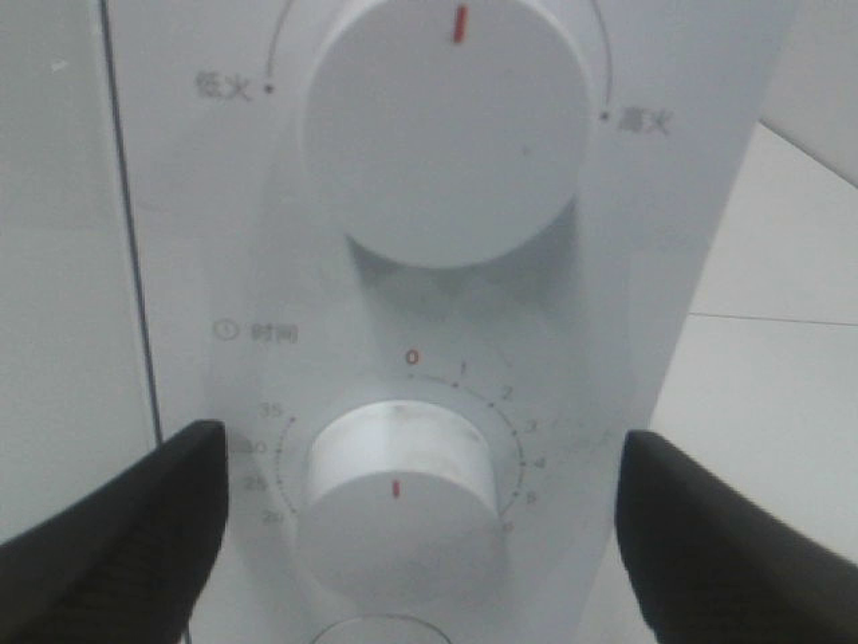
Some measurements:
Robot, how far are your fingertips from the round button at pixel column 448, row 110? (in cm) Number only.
6.7
